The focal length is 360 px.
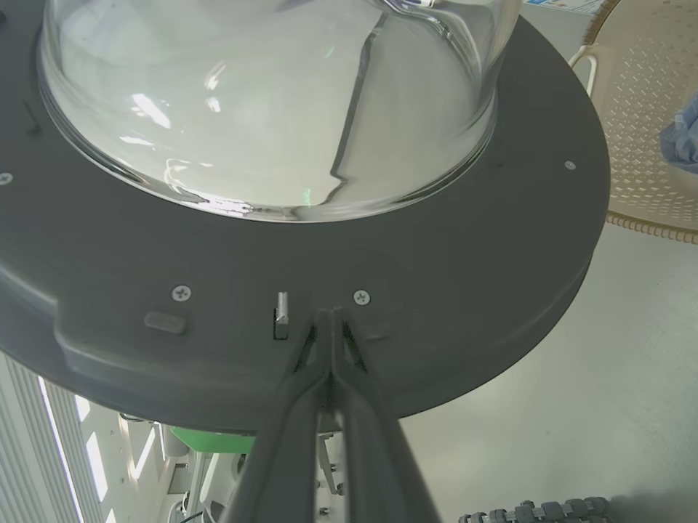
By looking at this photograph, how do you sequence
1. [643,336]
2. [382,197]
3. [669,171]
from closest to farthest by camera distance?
[382,197] < [669,171] < [643,336]

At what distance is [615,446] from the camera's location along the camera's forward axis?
0.492m

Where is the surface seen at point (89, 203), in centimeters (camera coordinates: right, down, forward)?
(-8.8, -2.0, 11.5)

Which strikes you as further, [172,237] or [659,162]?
[659,162]

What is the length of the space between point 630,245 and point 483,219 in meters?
0.486

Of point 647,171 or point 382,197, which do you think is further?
point 647,171

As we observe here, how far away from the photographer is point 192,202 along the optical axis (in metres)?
0.126

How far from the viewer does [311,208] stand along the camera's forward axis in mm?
136

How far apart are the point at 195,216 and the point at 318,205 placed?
4.5 cm

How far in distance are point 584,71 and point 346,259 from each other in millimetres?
411

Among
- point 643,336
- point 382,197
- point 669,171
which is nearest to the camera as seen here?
point 382,197

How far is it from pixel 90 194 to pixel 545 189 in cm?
17.8

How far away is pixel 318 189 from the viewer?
0.445 feet

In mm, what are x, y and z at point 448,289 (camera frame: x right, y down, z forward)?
(34, 10, 129)

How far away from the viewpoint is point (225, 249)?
11.8cm

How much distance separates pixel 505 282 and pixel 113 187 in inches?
5.63

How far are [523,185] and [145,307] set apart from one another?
0.153 metres

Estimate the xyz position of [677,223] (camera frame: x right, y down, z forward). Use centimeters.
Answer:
(26.5, -3.1, 30.6)

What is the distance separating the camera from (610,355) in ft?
1.695

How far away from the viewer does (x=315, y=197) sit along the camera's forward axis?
13.6 centimetres

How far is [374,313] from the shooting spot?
121 mm

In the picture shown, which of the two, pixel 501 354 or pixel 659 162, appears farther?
pixel 659 162

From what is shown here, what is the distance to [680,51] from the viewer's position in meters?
0.372
